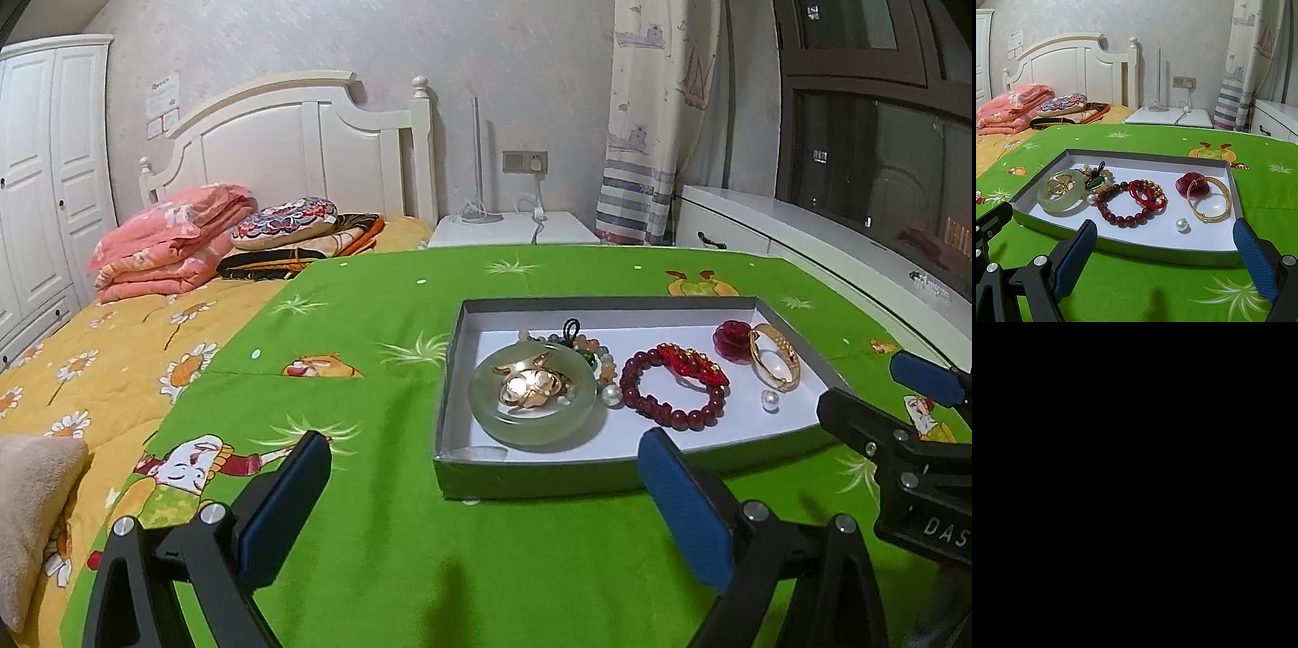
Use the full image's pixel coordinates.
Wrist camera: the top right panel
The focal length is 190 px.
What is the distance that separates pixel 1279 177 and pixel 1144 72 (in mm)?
1308

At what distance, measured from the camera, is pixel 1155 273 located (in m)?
0.16

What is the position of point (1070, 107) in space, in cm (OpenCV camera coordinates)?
(-44.0, -34.8, 115.3)

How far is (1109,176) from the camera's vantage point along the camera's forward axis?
0.982 feet

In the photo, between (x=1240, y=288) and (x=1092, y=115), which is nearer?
(x=1240, y=288)

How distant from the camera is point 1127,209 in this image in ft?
0.79

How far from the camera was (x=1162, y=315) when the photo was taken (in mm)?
121

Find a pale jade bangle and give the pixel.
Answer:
(1060, 194)

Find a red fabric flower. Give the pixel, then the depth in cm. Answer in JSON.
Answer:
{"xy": [1182, 185], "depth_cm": 25.4}

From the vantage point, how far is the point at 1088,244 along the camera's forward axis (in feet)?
0.32

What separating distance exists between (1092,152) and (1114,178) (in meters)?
0.07

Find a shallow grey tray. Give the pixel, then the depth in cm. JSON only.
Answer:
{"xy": [1164, 254], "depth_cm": 15.9}

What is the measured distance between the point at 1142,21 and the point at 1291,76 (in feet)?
3.59

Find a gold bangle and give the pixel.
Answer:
(1209, 199)

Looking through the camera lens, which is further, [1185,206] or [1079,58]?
[1079,58]

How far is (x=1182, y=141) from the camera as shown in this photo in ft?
1.41

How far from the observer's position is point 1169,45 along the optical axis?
1.21 m

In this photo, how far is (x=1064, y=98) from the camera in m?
1.25

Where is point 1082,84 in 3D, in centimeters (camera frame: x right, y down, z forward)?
(-47.3, -64.6, 147.8)

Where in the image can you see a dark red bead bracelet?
[1124, 211]

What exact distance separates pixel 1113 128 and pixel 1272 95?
32.63 inches

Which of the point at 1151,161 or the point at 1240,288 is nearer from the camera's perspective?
the point at 1240,288

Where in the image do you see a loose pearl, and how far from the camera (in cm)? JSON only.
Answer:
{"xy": [1182, 224], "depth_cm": 20.5}
